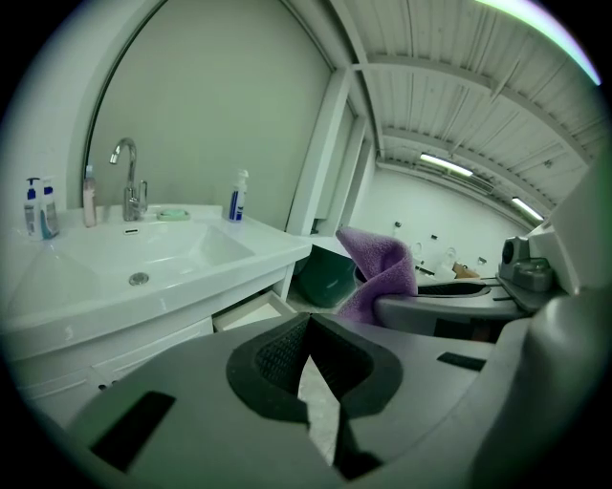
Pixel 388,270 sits 108 millimeters from the camera.
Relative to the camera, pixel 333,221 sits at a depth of 2336 millimeters.
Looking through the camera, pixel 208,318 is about 278 millimeters away.
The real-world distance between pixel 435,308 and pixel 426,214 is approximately 4498 millimeters.
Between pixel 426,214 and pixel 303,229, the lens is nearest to pixel 303,229.
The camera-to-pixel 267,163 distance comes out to 1000 millimeters.
